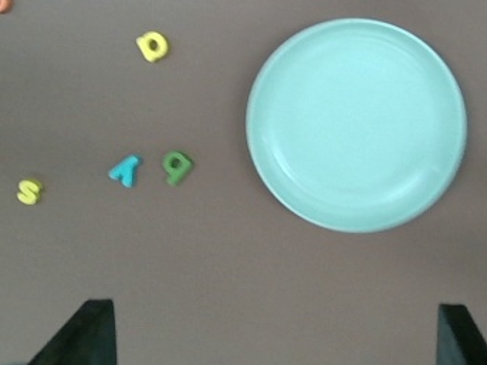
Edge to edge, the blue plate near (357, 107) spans 200 millimeters.
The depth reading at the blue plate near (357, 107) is 522 millimeters.
